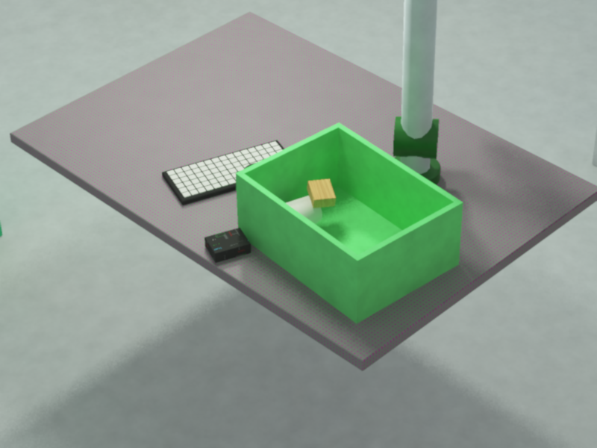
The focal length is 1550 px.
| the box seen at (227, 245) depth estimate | 3.42 m. |
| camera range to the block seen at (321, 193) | 3.44 m. |
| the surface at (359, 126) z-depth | 3.83 m. |
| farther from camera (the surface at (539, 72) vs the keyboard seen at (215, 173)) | The surface at (539, 72). |
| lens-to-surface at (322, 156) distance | 3.53 m. |
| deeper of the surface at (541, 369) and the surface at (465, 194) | The surface at (541, 369). |
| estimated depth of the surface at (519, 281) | 4.46 m. |
